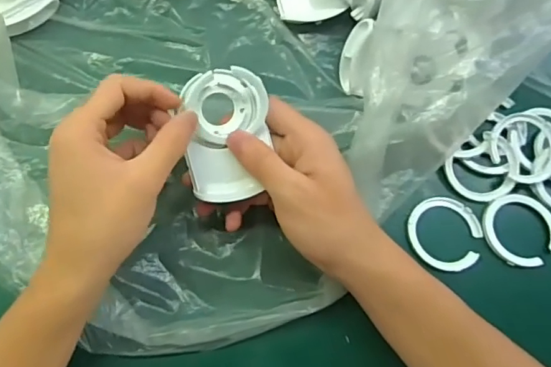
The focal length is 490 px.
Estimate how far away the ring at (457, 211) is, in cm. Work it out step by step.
Opposite edges: (406, 234), (483, 234)
Real span ≈ 5.4 cm
Span in the image = 483 - 406 = 77 px
Distance = focal length × real span / span in the image = 490 × 5.4 / 77 = 34.4 cm
